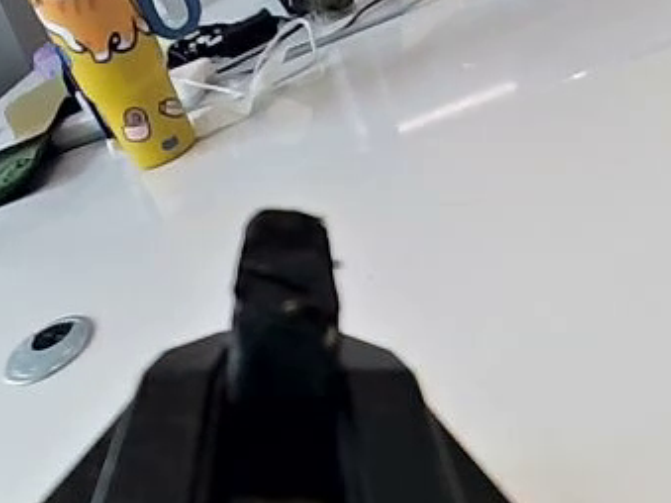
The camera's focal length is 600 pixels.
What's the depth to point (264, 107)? 53.9 centimeters
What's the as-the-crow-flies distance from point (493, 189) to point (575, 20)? 20.3 centimeters
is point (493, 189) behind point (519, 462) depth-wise Yes
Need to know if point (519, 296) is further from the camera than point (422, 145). No
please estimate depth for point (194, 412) 7.1 centimeters
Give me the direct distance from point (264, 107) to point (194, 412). 49.2 centimeters
